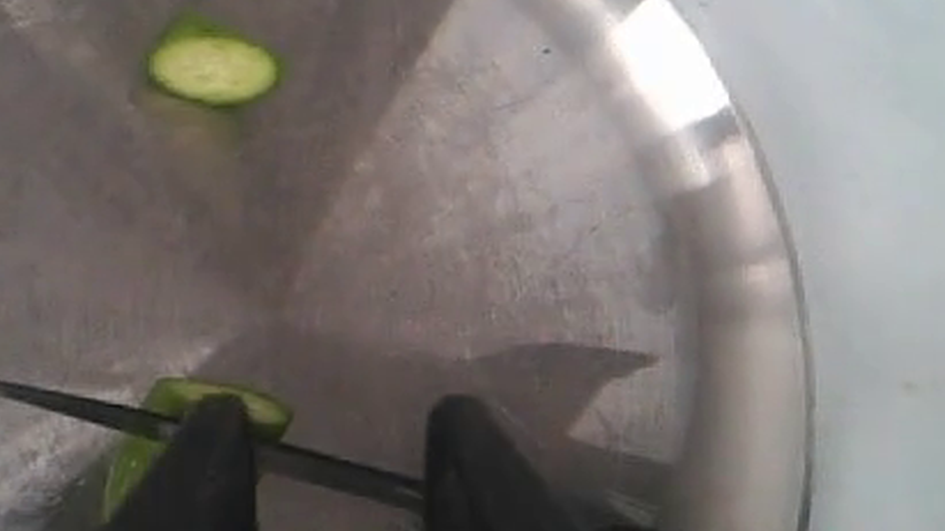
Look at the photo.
**Please estimate how far the vegetable at (205, 65) lies ahead of the gripper tips along its pointing axis. Use meters.**
0.129

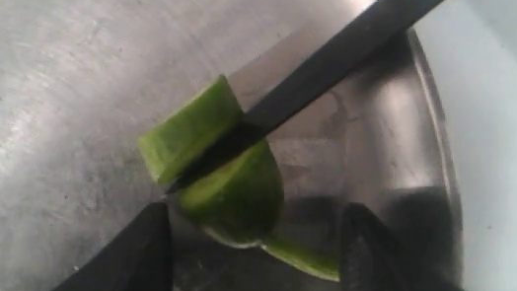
**Please estimate how far the knife at (365, 39) lies ahead of the gripper tips along its pointing axis. Use meters.**
0.041

